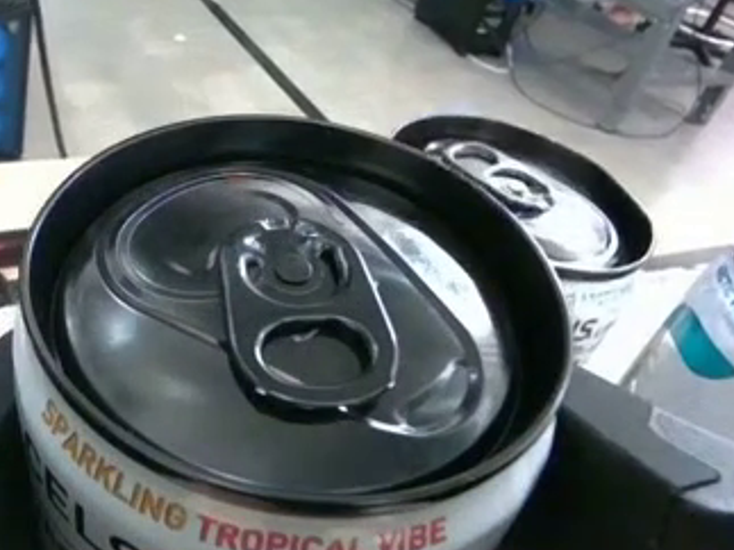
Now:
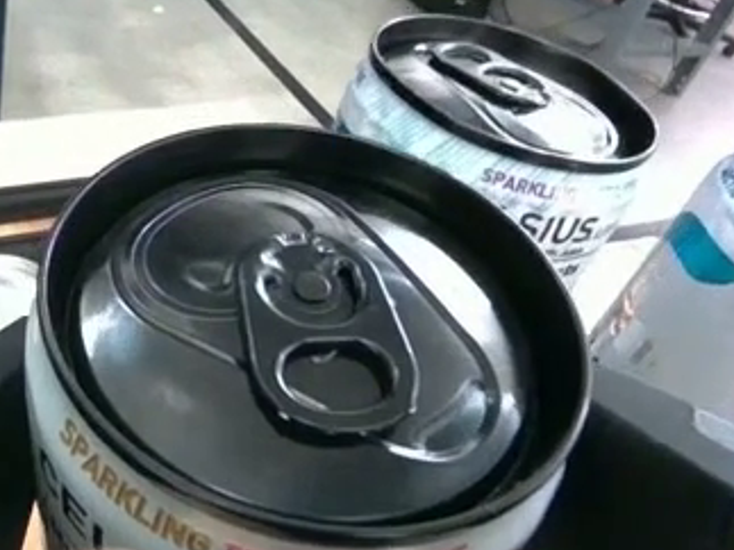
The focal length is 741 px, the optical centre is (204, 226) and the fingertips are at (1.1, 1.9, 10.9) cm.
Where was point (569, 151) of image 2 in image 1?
[569, 256]
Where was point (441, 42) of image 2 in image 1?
[452, 140]
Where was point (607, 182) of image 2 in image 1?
[605, 288]
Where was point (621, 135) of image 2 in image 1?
[620, 236]
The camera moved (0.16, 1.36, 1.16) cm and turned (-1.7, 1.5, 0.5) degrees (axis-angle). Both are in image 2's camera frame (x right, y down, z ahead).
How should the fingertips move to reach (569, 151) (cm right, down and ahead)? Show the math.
Same point in image 1: (569, 256)
Lens distortion: small
Corrected for the turn = (569, 256) rotated by (1.7, -1.5, -0.5) degrees = (545, 231)
Parallax in y = 231 − 151 = 80 px
Pixels from centre = 231 − 226 = 5 px
Depth = (focal length × move down − pixels from centre × move ahead) / parallax = (741 × 1.36 − 5 × 1.16) / 80 = (1007.76 − 5.8) / 80 = 1001.96 / 80 = 12.5 cm
Right of the camera = (x − centre x) × depth / focal length = (569 − 204) × 12.5 / 741 = 6.2 cm
Down from the camera = (y − centre y) × depth / focal length = (151 − 226) × 12.5 / 741 = -1.3 cm
Offset = (right, down, depth) − fingertips = (6.2, -1.3, 12.5) − (1.1, 1.9, 10.9) = (5.1, -3.2, 1.6) cm
Between the fingers? no
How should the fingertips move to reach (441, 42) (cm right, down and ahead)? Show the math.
Same point in image 1: (452, 140)
Lens distortion: small
Corrected for the turn = (452, 140) rotated by (1.7, -1.5, -0.5) degrees = (431, 116)
Parallax in y = 116 − 42 = 74 px
Pixels from centre = 116 − 226 = -110 px
Depth = (focal length × move down − pixels from centre × move ahead) / parallax = (741 × 1.36 − (-110) × 1.16) / 74 = (1007.76 − (-127.6)) / 74 = 1135.36 / 74 = 15.3 cm
Right of the camera = (x − centre x) × depth / focal length = (441 − 204) × 15.3 / 741 = 4.9 cm
Down from the camera = (y − centre y) × depth / focal length = (42 − 226) × 15.3 / 741 = -3.8 cm
Offset = (right, down, depth) − fingertips = (4.9, -3.8, 15.3) − (1.1, 1.9, 10.9) = (3.8, -5.7, 4.4) cm
Between the fingers? no
